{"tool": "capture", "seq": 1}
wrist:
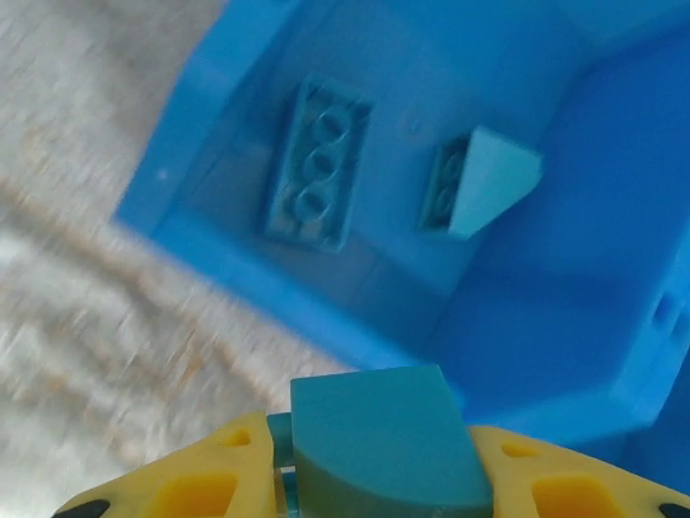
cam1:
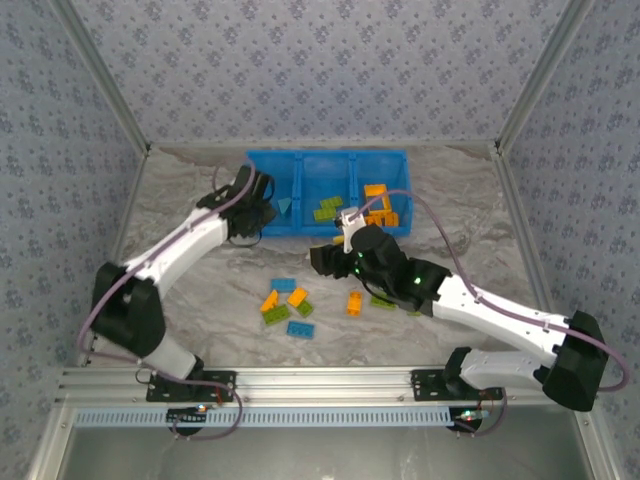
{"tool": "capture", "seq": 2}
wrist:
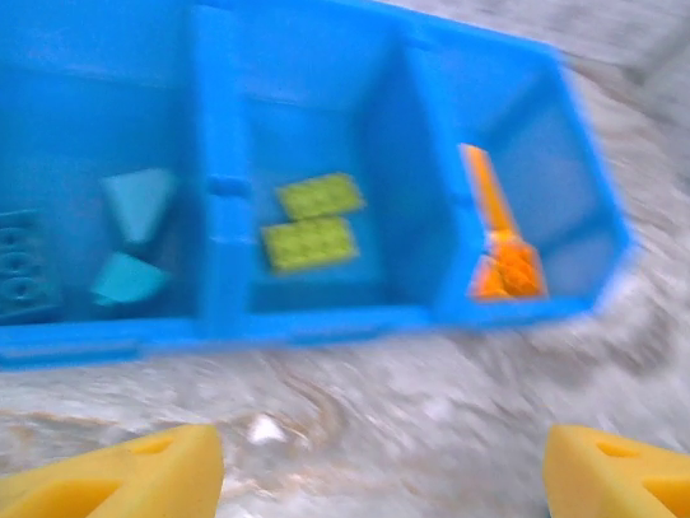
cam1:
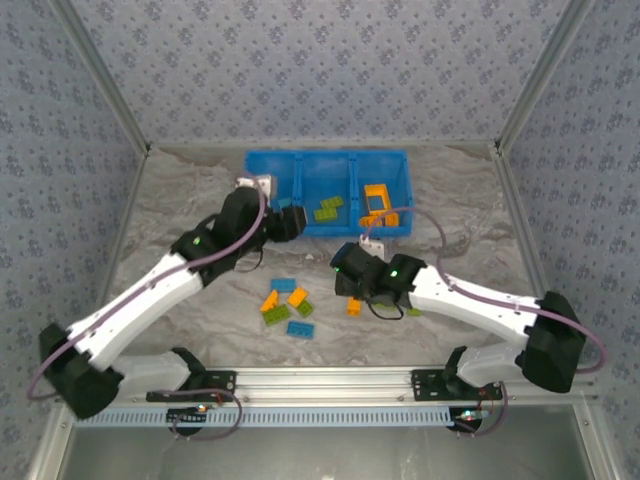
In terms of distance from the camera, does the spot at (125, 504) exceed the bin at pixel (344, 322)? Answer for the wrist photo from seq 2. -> No.
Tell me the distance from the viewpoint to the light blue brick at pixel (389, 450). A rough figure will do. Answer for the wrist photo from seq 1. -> Its depth is about 71 mm.
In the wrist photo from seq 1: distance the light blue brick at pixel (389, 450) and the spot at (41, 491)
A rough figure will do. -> It's about 184 mm.
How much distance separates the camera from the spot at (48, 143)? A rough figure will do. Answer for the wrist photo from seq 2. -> Roughly 354 mm from the viewpoint.
